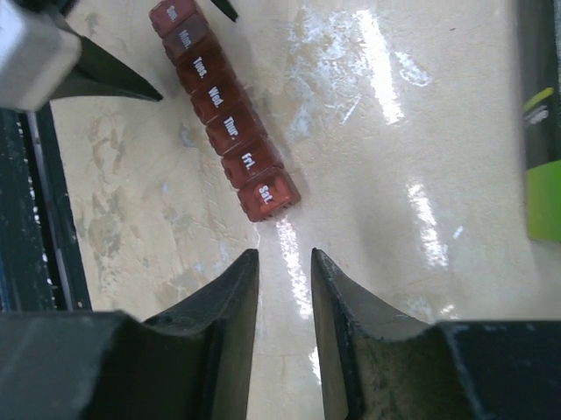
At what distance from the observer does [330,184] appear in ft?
0.847

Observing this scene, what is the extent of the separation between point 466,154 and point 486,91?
44mm

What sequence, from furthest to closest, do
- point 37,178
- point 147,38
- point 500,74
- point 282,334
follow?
point 37,178
point 147,38
point 282,334
point 500,74

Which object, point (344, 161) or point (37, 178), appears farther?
point (37, 178)

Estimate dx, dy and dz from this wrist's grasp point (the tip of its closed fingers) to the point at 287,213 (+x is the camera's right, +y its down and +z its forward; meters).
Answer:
(0.002, -0.020, 0.118)

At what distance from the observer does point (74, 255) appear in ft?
1.092

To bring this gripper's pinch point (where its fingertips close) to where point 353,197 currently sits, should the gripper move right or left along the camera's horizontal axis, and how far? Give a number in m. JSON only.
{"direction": "right", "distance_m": 0.050}

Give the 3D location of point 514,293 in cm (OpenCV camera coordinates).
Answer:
(14.7, 5.1, 22.1)

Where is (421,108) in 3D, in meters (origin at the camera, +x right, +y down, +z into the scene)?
(0.094, -0.075, 0.240)

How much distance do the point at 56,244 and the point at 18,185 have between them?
7.5cm

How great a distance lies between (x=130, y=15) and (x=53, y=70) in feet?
0.761

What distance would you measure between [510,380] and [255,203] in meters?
0.225

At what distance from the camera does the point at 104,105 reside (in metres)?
0.323

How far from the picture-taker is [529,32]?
0.662ft

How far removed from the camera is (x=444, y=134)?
23.5 cm

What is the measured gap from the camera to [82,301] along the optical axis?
12.95 inches

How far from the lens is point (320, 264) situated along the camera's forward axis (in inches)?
4.77

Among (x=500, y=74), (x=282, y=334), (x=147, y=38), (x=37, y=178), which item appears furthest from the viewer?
(x=37, y=178)

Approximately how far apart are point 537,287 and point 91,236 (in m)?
0.363

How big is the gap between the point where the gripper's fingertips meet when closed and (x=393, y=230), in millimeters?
122

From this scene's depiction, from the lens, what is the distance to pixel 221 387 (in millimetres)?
64

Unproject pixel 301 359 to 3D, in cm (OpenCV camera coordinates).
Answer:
(1.1, 11.0, 26.2)

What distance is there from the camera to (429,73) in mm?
239

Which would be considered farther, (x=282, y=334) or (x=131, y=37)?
(x=131, y=37)

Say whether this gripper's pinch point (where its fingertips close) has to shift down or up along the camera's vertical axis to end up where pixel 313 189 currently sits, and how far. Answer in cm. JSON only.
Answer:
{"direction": "up", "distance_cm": 3.8}

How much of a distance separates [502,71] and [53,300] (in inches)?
16.75

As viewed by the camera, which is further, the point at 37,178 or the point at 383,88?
the point at 37,178
